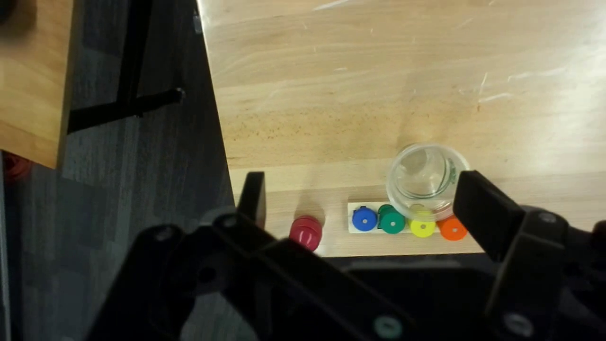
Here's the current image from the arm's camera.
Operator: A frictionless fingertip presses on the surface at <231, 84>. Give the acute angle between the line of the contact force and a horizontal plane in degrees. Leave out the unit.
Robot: 90
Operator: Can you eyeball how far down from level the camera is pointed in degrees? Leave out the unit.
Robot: 70
